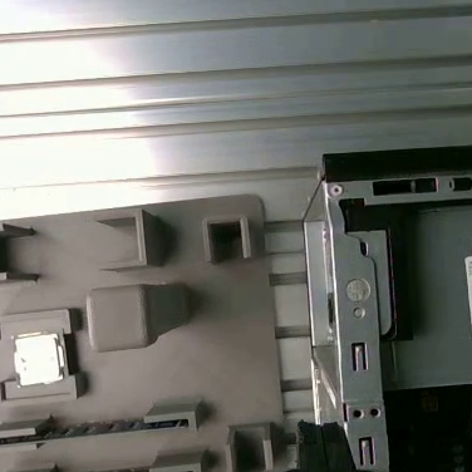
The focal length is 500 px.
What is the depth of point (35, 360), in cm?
35.1
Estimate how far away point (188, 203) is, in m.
0.370
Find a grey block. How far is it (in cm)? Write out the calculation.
Location: (127, 316)
Endpoints: (135, 286), (141, 347)
Size in the image = √((141 - 135)² + (347 - 286)²) = 61 px
Real size ≈ 2.8 cm
Distance from the camera = focal length × real size / size in the image = 500 × 2.8 / 61 = 23.0 cm
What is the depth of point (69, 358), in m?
0.359
